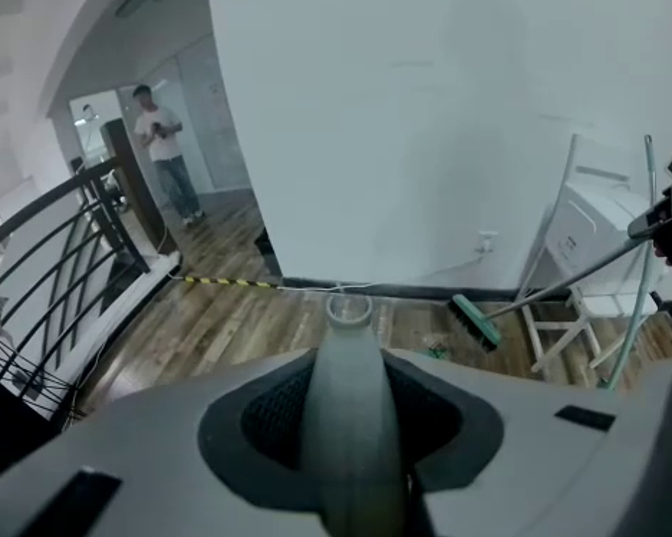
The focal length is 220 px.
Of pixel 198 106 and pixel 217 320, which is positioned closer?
pixel 217 320

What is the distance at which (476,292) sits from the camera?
974 millimetres

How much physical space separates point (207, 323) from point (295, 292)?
0.55 metres

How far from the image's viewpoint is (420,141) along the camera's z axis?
24.48 inches

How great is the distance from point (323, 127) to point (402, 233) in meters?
0.52

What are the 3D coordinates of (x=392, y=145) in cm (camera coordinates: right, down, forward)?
(19.4, -41.9, 65.6)

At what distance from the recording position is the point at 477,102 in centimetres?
48.5

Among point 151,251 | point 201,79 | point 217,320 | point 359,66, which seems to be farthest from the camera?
point 201,79

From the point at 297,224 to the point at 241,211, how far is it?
1.70m

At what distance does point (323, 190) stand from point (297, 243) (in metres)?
0.33

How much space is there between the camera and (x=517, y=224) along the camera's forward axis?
703 millimetres

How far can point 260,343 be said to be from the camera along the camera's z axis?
3.374 feet

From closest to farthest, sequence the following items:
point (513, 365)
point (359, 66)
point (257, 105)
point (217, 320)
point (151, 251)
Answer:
point (359, 66), point (257, 105), point (513, 365), point (217, 320), point (151, 251)

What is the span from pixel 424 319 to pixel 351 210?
62.6cm

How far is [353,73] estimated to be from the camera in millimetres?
528

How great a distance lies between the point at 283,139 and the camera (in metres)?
0.73

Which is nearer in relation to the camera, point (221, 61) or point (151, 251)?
point (221, 61)

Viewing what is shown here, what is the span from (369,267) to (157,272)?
1.63m

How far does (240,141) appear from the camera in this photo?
0.78 meters

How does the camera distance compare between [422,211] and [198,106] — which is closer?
[422,211]

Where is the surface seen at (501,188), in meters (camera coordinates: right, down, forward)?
(0.608, -0.280, 0.638)

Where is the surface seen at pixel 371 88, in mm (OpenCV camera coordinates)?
(109, -571, 548)

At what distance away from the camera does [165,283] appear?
1487 mm
